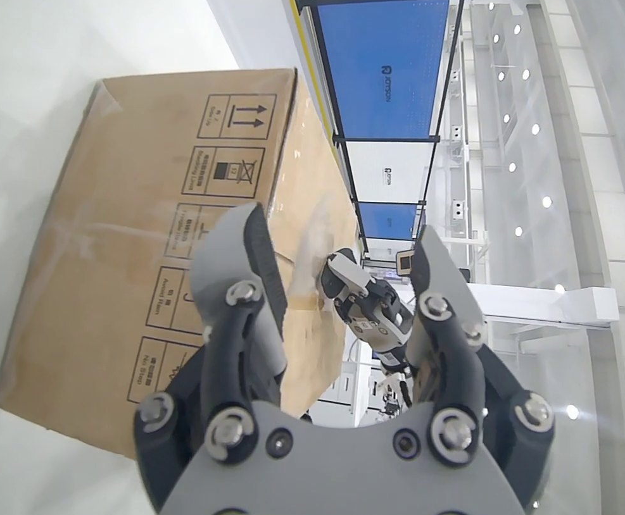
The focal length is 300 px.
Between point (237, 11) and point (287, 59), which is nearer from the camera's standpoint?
point (237, 11)

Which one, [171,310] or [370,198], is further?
[370,198]

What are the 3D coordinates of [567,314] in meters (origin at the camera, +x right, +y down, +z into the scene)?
(3.699, 0.864, 4.037)

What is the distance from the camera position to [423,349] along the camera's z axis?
8.4cm

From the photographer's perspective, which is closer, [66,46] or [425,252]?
[425,252]

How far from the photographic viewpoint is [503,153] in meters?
5.82

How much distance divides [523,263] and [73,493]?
661.6cm

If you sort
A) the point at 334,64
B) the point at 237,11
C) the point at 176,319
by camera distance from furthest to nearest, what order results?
1. the point at 334,64
2. the point at 237,11
3. the point at 176,319

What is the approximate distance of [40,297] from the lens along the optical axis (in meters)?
0.20

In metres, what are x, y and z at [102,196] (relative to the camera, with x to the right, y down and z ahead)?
(-0.138, -0.040, 0.205)

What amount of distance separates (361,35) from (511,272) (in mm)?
5149

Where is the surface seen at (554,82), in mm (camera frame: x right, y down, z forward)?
(4363, -3163, 4661)

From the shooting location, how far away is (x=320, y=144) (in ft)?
0.83

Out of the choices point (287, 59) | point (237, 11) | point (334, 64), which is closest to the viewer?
point (237, 11)

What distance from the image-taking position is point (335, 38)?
86.11 inches

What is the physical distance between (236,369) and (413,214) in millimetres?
4684

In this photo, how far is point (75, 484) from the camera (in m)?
0.26

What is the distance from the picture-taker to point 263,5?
5.165ft

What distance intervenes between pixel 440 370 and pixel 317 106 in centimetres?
294.8

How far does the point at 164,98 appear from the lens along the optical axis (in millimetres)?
210

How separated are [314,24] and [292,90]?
2.54 m

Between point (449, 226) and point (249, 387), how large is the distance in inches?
255.44

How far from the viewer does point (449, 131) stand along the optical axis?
18.707 feet
